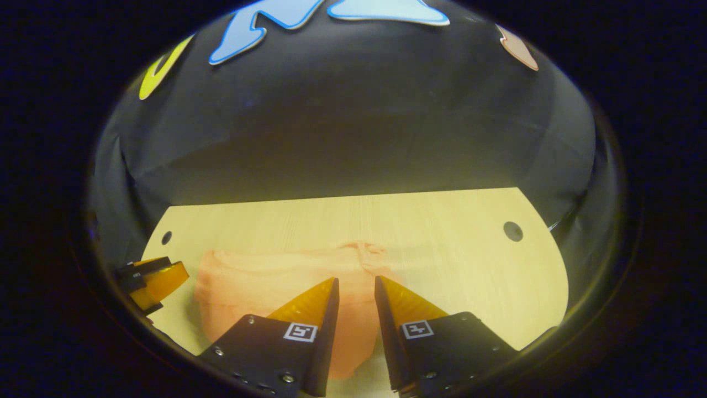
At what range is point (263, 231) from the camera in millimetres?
343

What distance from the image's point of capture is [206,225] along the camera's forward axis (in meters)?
0.35

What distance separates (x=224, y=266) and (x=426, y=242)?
1.299 feet

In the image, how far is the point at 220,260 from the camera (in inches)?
10.79

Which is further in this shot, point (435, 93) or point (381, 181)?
point (381, 181)

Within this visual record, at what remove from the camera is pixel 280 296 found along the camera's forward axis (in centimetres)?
22.5

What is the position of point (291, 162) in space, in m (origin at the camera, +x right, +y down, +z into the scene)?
(-0.130, -0.096, 0.342)

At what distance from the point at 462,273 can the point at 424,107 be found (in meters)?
0.34

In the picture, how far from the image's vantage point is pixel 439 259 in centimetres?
26.8

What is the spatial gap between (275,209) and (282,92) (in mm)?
296

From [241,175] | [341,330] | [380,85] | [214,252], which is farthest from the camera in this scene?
[241,175]

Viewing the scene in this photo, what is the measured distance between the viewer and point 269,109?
246 millimetres

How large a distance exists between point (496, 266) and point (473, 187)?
0.27 m

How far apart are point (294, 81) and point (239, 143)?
182 millimetres

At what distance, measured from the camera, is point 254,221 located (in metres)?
0.37

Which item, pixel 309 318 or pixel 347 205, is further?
pixel 347 205

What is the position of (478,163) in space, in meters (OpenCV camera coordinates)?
(0.307, -0.114, 0.351)

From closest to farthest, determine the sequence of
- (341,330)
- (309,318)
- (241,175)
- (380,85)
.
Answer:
(309,318) < (341,330) < (380,85) < (241,175)

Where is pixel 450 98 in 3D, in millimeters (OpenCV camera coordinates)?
(177, -222, 235)

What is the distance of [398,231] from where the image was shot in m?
0.33

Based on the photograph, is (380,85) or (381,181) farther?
(381,181)

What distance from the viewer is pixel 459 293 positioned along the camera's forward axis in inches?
8.24

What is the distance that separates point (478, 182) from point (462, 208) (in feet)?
0.42
